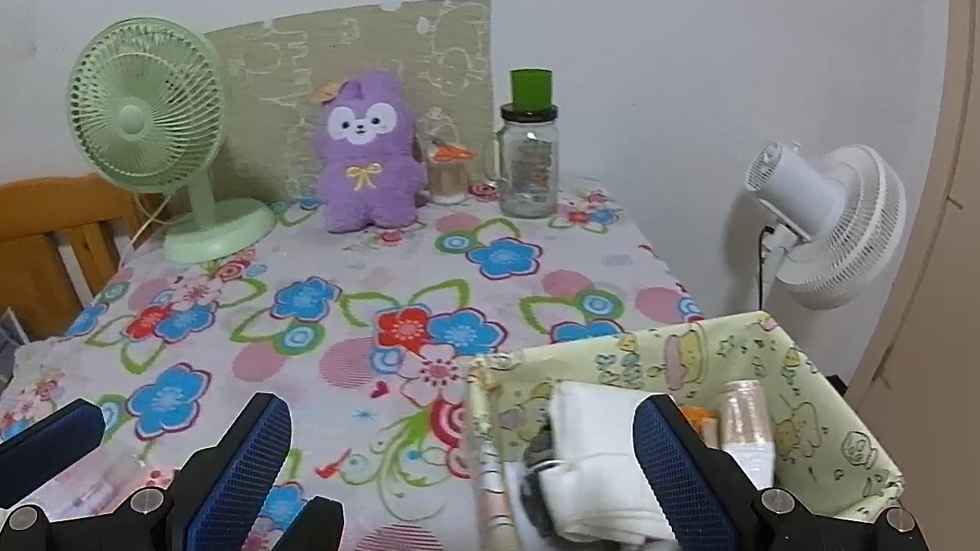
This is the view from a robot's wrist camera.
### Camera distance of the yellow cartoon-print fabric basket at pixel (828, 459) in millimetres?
189 mm

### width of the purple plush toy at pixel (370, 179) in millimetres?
122 mm

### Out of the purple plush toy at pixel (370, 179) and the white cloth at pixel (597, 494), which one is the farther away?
the purple plush toy

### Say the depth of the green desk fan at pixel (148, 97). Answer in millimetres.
419 mm

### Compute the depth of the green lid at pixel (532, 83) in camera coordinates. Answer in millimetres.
540 mm

